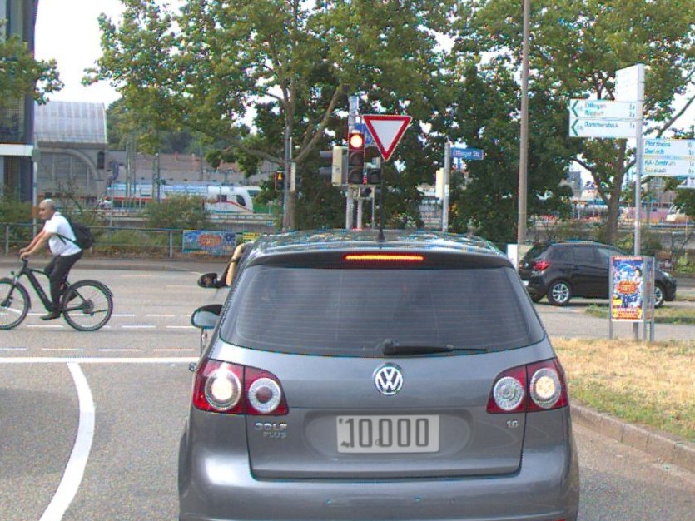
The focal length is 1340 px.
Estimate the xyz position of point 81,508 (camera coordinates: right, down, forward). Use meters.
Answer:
(-1.49, 1.33, 7.79)

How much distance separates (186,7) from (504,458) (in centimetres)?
3860

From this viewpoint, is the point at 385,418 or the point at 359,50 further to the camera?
the point at 359,50

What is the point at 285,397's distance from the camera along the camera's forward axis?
5.42 meters

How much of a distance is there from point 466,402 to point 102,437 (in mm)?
5790

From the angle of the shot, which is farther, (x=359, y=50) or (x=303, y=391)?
(x=359, y=50)

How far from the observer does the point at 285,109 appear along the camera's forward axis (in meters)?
45.9

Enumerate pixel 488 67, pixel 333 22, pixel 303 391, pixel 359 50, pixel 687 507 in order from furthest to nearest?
pixel 488 67
pixel 359 50
pixel 333 22
pixel 687 507
pixel 303 391

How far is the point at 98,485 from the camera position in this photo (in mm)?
8541

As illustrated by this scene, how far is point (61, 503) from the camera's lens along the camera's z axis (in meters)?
8.02

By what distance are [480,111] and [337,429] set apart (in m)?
41.4

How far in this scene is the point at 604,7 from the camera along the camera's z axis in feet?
158

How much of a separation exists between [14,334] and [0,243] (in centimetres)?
2370

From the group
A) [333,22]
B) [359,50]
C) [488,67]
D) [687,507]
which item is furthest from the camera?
[488,67]

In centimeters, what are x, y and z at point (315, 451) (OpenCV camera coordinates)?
(-12, 72, 534)

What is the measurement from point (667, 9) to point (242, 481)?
135 ft

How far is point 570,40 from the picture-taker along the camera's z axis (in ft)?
143

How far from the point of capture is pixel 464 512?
5.27 m

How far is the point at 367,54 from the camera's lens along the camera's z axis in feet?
138

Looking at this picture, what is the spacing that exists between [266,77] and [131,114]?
6721mm

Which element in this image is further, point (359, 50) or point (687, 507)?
point (359, 50)

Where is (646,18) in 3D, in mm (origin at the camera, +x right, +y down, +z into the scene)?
(10126, -7842, 44811)

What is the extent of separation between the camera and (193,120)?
4329cm
